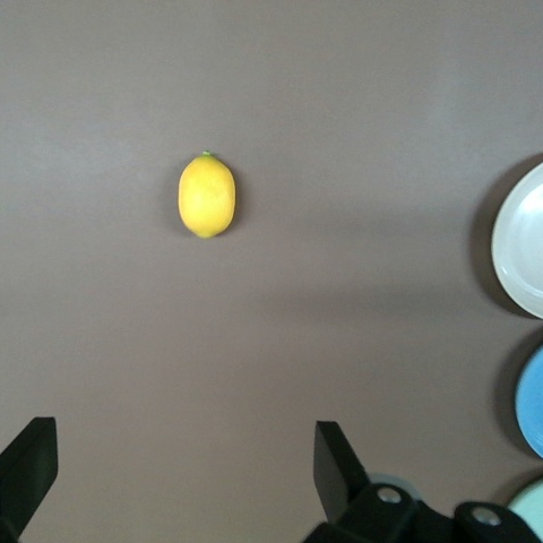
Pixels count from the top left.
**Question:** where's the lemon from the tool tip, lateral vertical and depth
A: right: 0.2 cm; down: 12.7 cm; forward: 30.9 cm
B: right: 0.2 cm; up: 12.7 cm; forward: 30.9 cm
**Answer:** B

